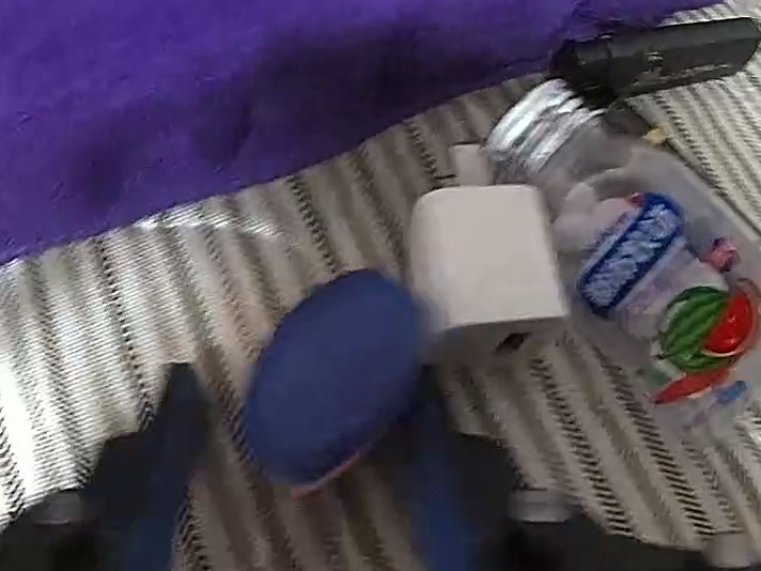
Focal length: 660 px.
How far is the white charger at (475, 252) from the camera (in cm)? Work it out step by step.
Actual size: about 2.8 cm
Opposite edges: (408, 268), (550, 236)
Size in the image = sqrt((550 - 408)^2 + (268 - 236)^2) = 146 px
Depth = focal length * actual size / size in the image = 660 * 2.8 / 146 = 12.7 cm
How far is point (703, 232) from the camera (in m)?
0.109
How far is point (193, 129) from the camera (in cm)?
12.7
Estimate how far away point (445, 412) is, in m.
0.103
